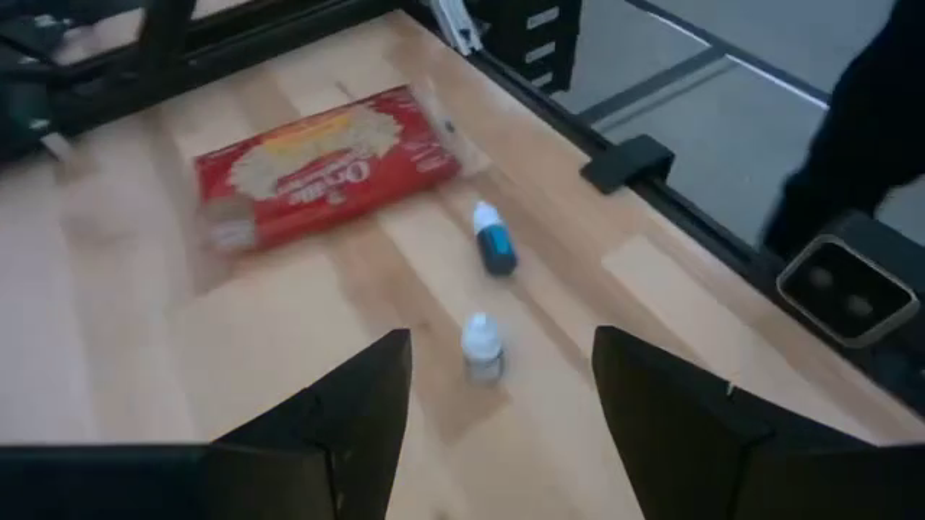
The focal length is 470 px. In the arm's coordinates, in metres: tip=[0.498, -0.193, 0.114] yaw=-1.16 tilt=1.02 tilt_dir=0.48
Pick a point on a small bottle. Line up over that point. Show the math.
Small bottle: pixel (493, 237)
Spot straight below the gripper: (521, 478)
Gap right in the picture ≈ -0.007 m
Gap up in the picture ≈ 0.120 m
Picture right, in the arm's axes = (cos(yaw), sin(yaw)) = (cos(-1.16), sin(-1.16)) = (0.399, -0.917)
Picture up, in the arm's axes = (-sin(yaw), cos(yaw)) = (0.917, 0.399)
Move = gap right × picture right + gap up × picture up = -0.007 × (0.399, -0.917) + 0.120 × (0.917, 0.399) = (0.107, 0.054) m
Goal = tip + move = (0.498, -0.193) + (0.107, 0.054) = (0.605, -0.139) m
Distance to move = √(0.107² + 0.054²) = 0.120 m
Lined up before moving (within 0.02 m)? 0.120 ≥ 0.02, so no
